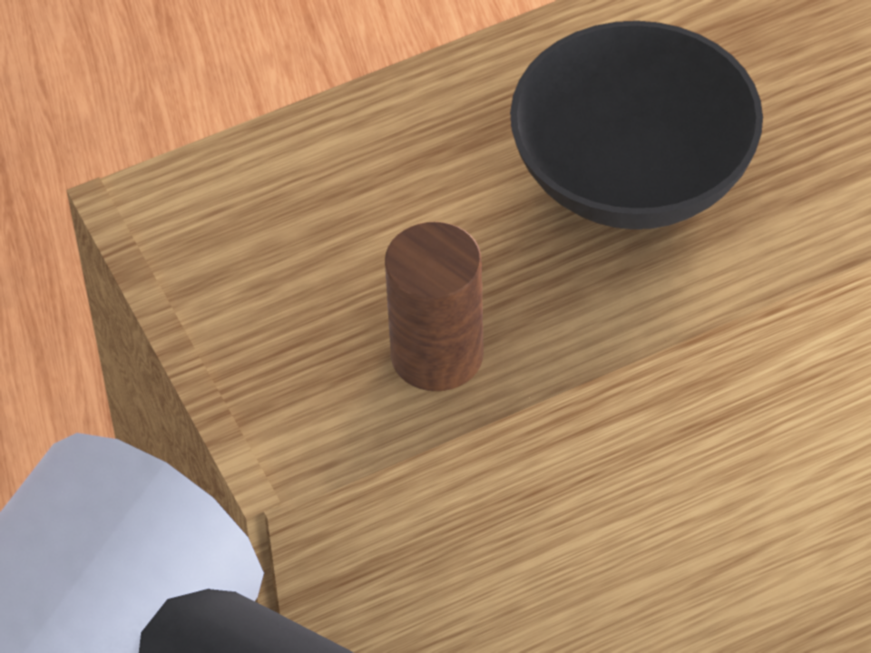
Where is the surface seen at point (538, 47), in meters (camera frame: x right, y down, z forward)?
(0.046, -0.125, 1.366)

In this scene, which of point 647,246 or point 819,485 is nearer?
point 647,246

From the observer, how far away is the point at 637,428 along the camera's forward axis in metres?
1.304

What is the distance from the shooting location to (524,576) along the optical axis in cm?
135.5

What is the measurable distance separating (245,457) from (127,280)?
4.15 inches

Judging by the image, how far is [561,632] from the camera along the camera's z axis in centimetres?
141.0

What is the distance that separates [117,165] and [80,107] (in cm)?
8.3

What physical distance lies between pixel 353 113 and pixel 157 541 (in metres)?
0.326

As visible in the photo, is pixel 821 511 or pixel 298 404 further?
pixel 821 511

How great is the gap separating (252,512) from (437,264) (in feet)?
0.408

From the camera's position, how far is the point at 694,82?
4.347ft

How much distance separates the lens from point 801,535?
1.450 meters

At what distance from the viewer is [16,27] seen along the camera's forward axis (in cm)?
297.3

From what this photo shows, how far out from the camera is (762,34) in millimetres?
1367

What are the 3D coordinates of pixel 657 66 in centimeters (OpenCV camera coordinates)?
(9.7, -11.3, 133.0)

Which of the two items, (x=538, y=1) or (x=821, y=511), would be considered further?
(x=538, y=1)

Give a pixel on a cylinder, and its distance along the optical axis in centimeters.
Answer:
[435, 306], 120.8 centimeters

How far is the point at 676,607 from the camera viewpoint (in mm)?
1445
